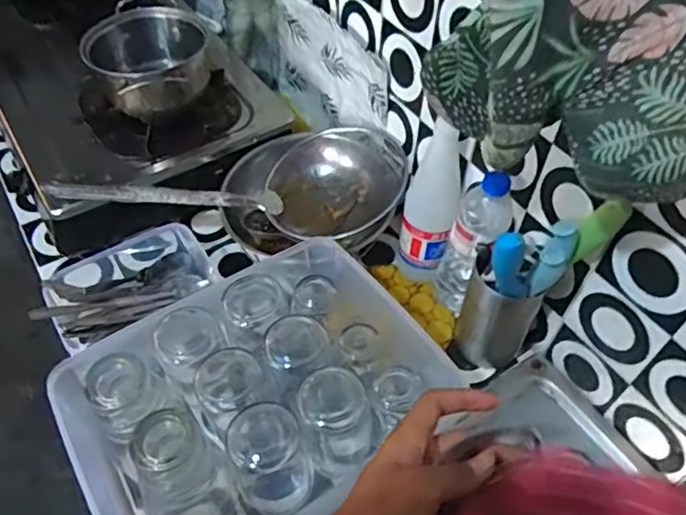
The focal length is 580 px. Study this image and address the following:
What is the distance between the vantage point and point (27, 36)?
3.407ft

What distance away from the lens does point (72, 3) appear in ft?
3.614

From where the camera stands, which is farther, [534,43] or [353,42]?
[353,42]

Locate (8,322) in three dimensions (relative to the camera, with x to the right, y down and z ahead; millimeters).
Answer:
(-984, 192, 1713)

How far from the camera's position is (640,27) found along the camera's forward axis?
1.180 ft

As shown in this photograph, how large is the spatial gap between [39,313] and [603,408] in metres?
0.682

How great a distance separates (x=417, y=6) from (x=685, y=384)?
1.676ft

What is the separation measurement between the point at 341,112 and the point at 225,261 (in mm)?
316

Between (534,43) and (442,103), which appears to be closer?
(534,43)

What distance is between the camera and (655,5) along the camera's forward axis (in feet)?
1.148

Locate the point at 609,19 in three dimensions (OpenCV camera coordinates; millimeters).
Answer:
(164, -146, 358)

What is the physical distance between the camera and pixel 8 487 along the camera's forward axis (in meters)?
1.566

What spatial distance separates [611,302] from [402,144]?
36.8cm

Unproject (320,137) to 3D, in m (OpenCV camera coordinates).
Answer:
(-0.036, -0.188, 0.908)

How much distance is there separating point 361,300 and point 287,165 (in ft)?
0.954

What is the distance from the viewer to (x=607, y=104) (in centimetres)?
38.8

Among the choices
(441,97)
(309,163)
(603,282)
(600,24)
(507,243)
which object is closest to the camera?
(600,24)

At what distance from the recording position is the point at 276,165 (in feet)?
2.944

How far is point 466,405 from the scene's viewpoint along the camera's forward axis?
1.283 ft

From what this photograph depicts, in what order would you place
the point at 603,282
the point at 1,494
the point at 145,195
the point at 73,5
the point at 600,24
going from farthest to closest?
the point at 1,494 → the point at 73,5 → the point at 145,195 → the point at 603,282 → the point at 600,24

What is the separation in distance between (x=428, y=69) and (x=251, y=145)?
0.493 meters

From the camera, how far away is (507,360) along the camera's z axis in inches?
29.85

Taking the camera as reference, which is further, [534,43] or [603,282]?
[603,282]
